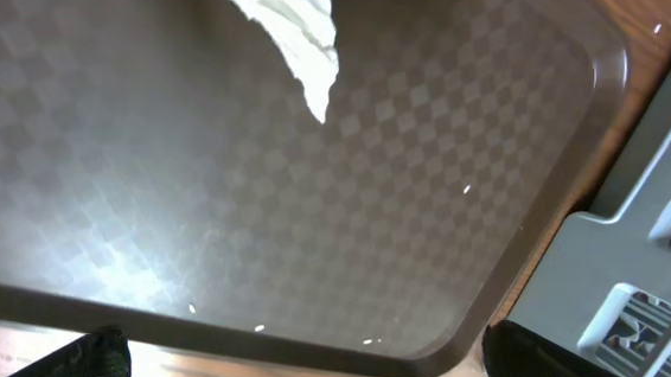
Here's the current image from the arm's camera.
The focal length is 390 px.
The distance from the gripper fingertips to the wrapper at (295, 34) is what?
0.152 metres.
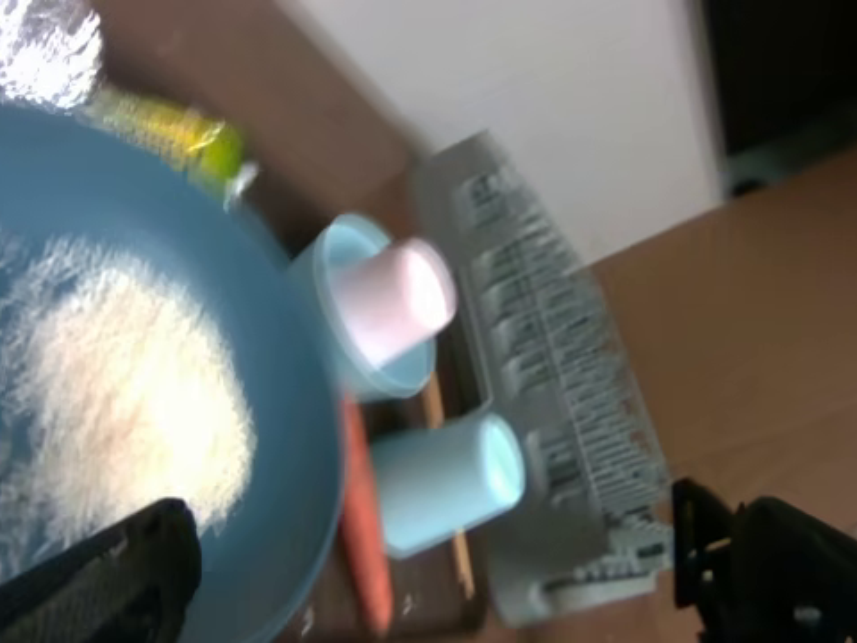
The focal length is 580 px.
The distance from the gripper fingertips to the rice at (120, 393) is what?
0.193 metres.
